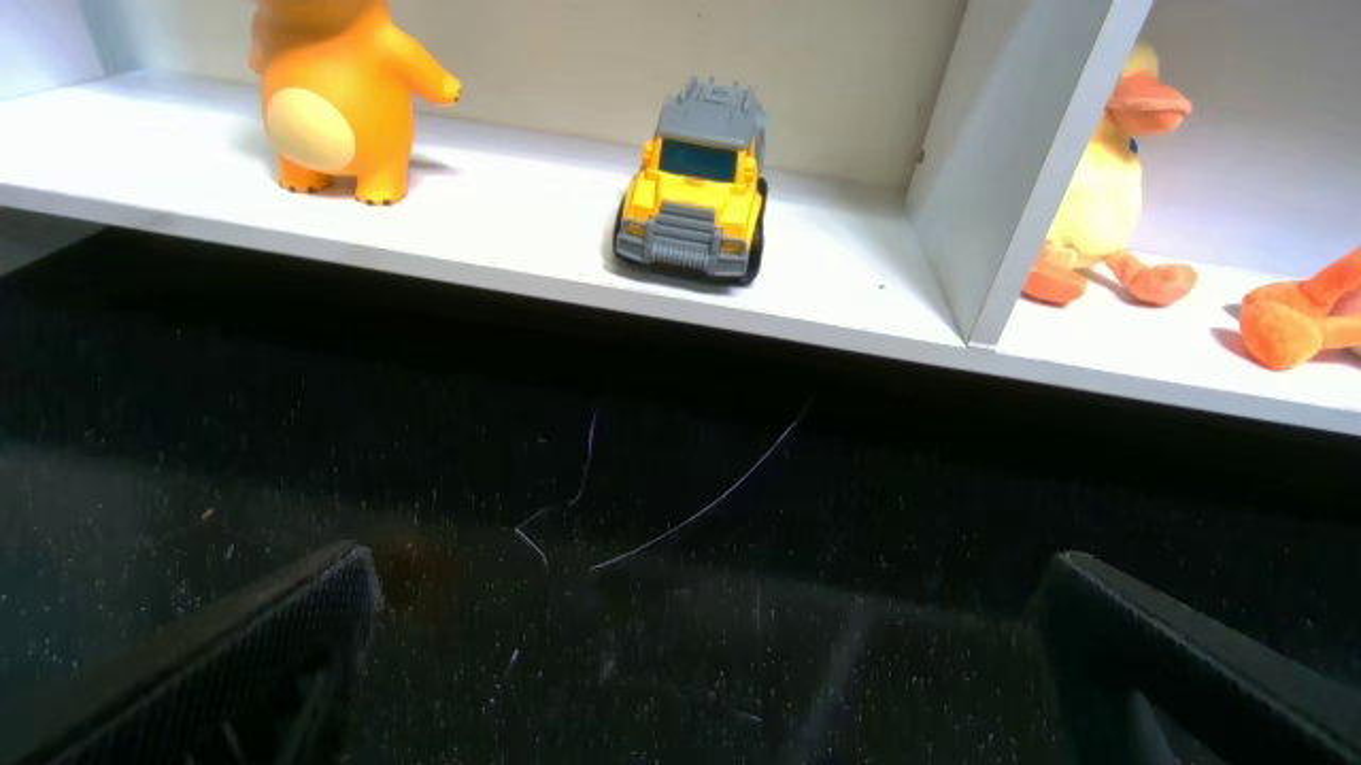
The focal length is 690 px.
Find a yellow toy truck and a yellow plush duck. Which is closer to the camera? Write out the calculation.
Yellow toy truck: pixel (696, 179), depth ≈ 28.5 cm
Yellow plush duck: pixel (1106, 192), depth ≈ 33.0 cm
Depths: 28.5 < 33.0
Closer: yellow toy truck
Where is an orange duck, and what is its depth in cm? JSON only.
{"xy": [339, 96], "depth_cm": 29.5}
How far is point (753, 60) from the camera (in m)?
0.41
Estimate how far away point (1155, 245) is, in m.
0.40
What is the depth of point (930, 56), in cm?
39.9
